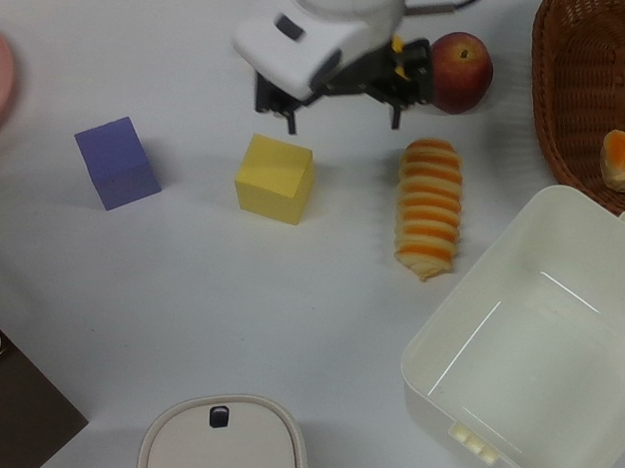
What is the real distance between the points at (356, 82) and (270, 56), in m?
0.100
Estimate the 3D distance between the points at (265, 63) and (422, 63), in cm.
15.7
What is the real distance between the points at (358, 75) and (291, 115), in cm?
11.2
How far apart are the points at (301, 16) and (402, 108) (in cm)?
18.7
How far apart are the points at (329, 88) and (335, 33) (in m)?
0.124
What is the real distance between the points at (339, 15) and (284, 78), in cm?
5.5
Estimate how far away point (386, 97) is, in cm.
73.6
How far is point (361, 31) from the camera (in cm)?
59.9
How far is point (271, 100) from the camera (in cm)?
73.4
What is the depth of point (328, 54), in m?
0.594
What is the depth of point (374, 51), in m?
0.648
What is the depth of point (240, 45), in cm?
60.3
